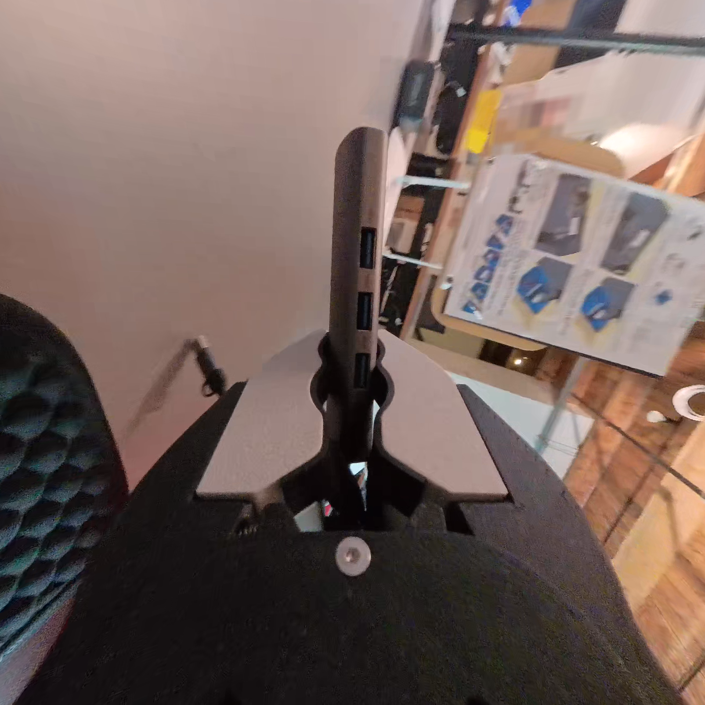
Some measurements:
[request] Find the real distance, not the image one, between the slim grey USB hub at (x=353, y=214) and the surface at (x=237, y=154). [centimetres]
[reply] 15.7
[request] Find the real distance, not the image one, between the surface at (x=3, y=629) and the surface at (x=5, y=291). [centimetres]
[reply] 15.4
[request] Find the real distance, not the image one, between the surface at (x=473, y=393) and the surface at (x=240, y=485). [centimetres]
[reply] 6.9
[request] Find the real distance, not the image one, between the surface at (x=336, y=56) and the surface at (x=443, y=397). [centimetres]
[reply] 33.6
[request] Give me the depth of the slim grey USB hub at (x=353, y=214). [centimetres]
[reply] 9.4
[request] how far away is the surface at (x=5, y=291) from the camera in this shot
[centimetres]
[reply] 11.4
